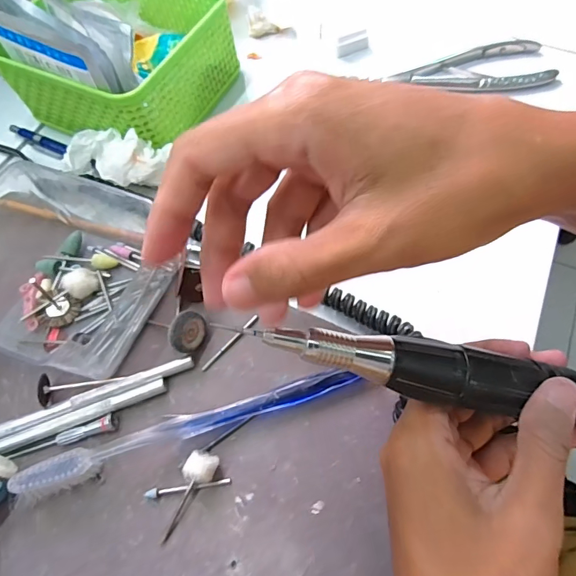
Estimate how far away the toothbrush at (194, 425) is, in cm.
22.8
